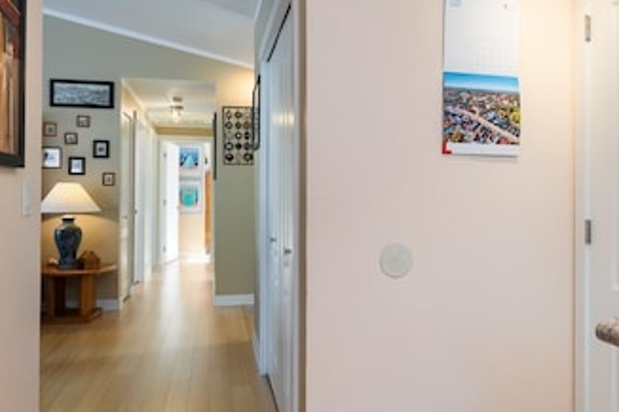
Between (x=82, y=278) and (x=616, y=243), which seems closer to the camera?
(x=616, y=243)

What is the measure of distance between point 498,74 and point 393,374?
1192 millimetres

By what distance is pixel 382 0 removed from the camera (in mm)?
1969

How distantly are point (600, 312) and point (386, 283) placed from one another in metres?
0.82

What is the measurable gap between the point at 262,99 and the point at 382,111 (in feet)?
6.01

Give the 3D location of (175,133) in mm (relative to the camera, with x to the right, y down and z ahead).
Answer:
(-2251, -1255, 9811)

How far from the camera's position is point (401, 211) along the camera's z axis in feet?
6.54

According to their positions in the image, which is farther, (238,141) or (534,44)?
(238,141)

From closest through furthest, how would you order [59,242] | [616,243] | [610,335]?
[610,335]
[616,243]
[59,242]

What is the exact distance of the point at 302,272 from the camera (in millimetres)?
2023

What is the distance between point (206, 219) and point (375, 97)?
9.74m

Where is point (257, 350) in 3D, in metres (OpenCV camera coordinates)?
(-0.35, 1.02, 3.99)

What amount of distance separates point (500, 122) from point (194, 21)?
351 cm

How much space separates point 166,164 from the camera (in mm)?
10221

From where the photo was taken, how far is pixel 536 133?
208cm

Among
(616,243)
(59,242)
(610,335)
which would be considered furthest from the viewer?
(59,242)

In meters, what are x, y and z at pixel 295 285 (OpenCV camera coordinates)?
(-0.04, 0.31, 2.17)

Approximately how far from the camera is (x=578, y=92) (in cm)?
207

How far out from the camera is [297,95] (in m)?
2.05

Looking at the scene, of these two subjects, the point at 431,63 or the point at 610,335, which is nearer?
the point at 610,335

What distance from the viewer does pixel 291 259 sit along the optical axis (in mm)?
2369

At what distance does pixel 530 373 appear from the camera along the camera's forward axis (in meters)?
2.09

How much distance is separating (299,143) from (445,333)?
895mm
